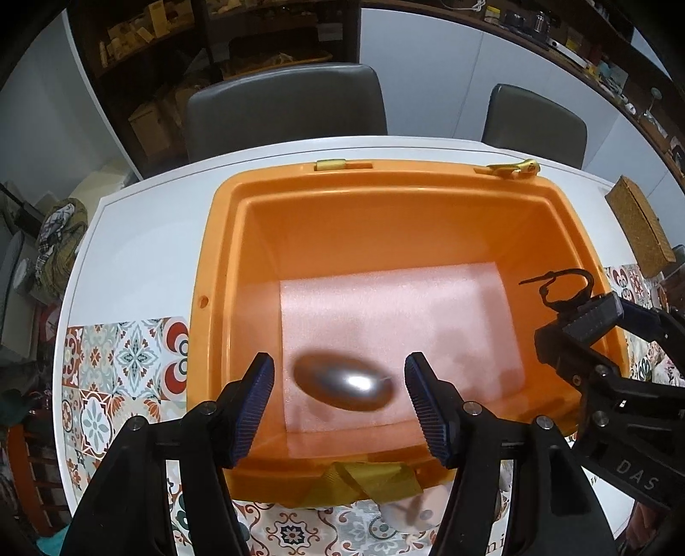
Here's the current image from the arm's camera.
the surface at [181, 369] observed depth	24.6cm.
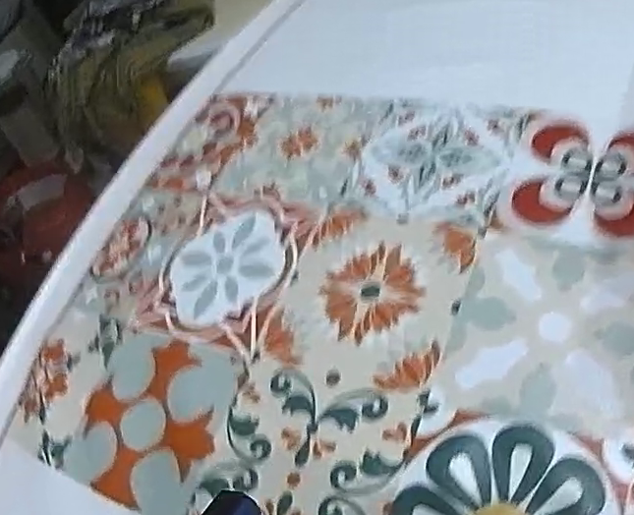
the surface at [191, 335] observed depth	32.0cm.
